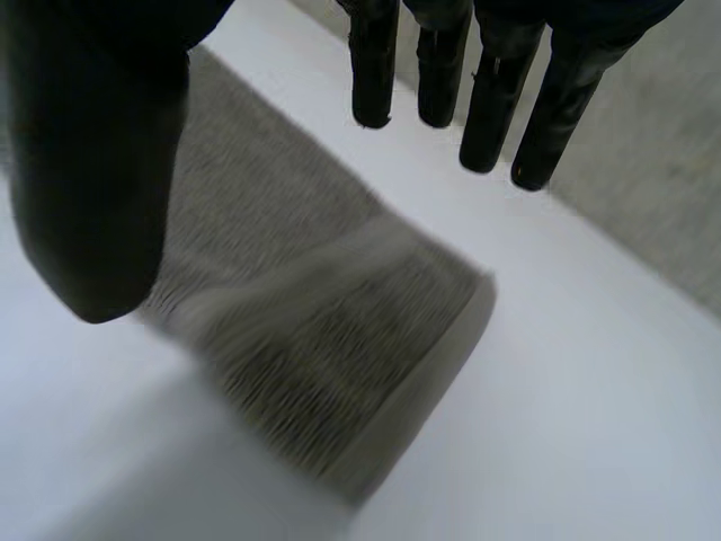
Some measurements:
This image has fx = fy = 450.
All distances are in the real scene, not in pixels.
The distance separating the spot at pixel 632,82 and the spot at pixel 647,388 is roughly 0.346 metres.
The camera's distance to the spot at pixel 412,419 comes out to 0.319 metres.
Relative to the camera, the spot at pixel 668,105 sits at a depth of 0.502 metres.
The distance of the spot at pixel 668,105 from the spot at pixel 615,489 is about 0.421 metres.
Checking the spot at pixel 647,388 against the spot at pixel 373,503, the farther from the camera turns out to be the spot at pixel 647,388.
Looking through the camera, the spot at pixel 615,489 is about 0.344 metres away.
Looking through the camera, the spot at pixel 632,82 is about 0.512 metres away.
